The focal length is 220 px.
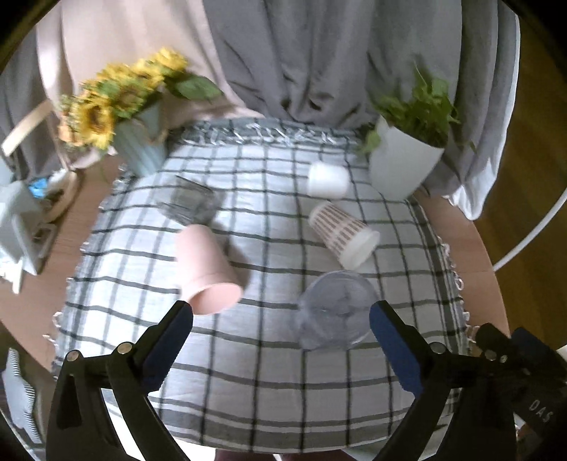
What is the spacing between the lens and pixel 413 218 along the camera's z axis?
0.39 m

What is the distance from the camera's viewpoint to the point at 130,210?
1.183 feet

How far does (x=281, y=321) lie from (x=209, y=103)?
19.73 inches

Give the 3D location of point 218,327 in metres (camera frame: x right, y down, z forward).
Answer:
(-0.081, 0.112, 0.261)

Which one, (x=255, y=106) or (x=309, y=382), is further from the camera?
(x=255, y=106)

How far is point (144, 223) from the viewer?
0.34 meters

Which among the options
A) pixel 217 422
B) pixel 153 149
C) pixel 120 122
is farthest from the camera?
pixel 153 149

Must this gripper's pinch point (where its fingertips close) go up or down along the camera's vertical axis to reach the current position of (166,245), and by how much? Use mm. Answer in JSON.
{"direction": "up", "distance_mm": 28}

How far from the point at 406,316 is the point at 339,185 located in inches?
9.59

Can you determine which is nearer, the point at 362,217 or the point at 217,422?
the point at 217,422

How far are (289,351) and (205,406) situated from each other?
13.2 centimetres

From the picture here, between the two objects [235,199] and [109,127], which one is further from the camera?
[235,199]

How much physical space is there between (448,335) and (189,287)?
0.39 m

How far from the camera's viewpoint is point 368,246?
312mm

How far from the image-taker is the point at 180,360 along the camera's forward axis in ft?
0.76

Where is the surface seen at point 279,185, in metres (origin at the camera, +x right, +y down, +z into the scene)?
(-0.002, -0.106, 0.410)

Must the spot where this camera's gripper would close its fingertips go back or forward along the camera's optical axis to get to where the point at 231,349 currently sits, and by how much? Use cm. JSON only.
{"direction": "forward", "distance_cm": 11.6}

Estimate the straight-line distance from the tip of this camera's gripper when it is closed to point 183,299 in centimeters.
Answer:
14.6

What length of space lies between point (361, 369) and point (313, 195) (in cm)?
29.4

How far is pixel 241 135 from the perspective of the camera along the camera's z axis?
482mm

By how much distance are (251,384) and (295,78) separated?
553 millimetres

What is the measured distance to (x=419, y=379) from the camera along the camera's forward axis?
0.174 ft

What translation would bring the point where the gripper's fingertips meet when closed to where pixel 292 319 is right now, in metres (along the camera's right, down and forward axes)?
(0.015, 0.069, 0.143)

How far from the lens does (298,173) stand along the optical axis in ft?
1.43

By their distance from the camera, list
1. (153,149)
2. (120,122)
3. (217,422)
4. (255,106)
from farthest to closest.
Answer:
(255,106) > (153,149) > (120,122) > (217,422)

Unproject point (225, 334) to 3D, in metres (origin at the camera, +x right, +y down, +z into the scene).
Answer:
(-0.071, 0.120, 0.257)

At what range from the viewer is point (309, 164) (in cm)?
45.4
